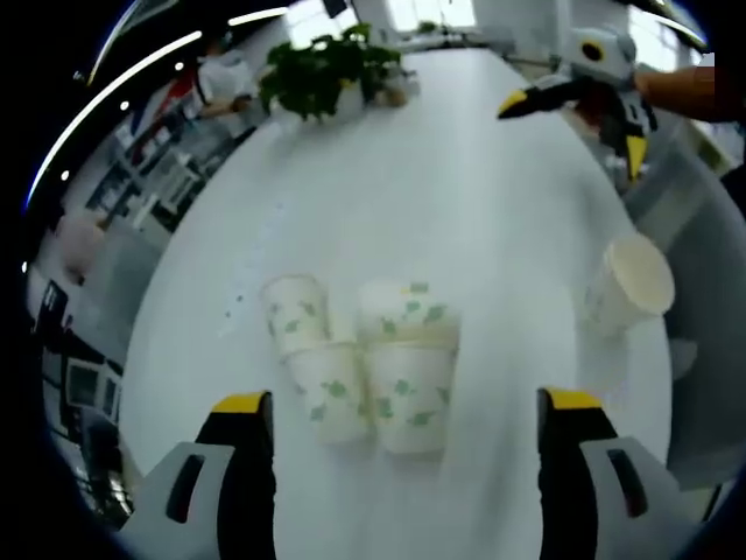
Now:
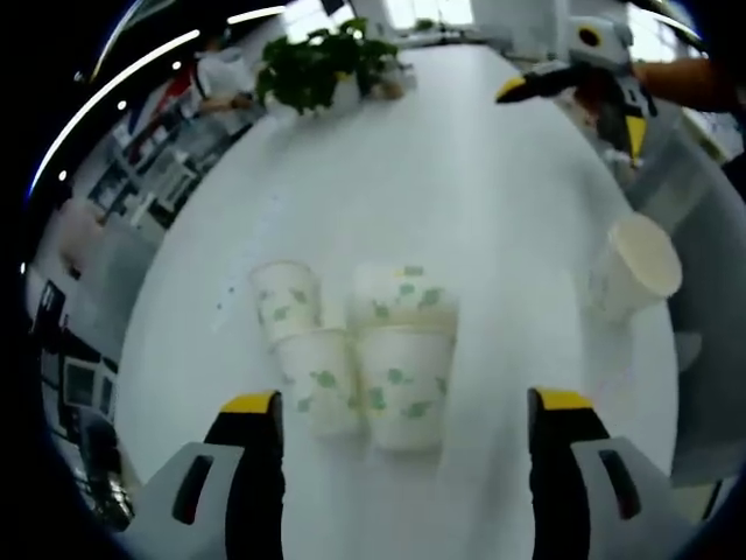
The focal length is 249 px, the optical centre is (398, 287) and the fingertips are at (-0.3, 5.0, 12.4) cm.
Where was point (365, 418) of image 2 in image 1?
[373, 424]
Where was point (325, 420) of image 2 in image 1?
[336, 427]
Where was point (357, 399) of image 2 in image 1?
[365, 406]
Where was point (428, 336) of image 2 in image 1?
[432, 351]
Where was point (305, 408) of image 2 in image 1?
[318, 417]
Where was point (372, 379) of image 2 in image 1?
[380, 390]
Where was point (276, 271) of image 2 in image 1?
[286, 284]
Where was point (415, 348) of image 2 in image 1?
[420, 362]
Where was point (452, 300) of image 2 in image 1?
[455, 314]
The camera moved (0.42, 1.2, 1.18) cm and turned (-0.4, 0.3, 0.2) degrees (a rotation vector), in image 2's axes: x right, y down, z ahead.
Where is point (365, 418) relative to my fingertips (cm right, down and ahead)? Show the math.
In image 1: (373, 424)
Lens distortion: too large to triangulate
Depth by eye ~ 17.3 cm
Right of the camera ~ -2.6 cm
Down from the camera ~ 10.2 cm
From the fingertips = (right, down, depth) - fingertips = (-2.6, 10.2, 17.3) - (-0.3, 5.0, 12.4) = (-2.3, 5.2, 4.9) cm
Would the fingertips close on that exact spot? no
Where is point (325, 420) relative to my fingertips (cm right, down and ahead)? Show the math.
In image 1: (336, 427)
Lens distortion: too large to triangulate
Depth by eye ~ 15.7 cm
Right of the camera ~ -5.3 cm
Down from the camera ~ 9.7 cm
From the fingertips = (right, down, depth) - fingertips = (-5.3, 9.7, 15.7) - (-0.3, 5.0, 12.4) = (-5.0, 4.7, 3.3) cm
Would the fingertips close on that exact spot? no
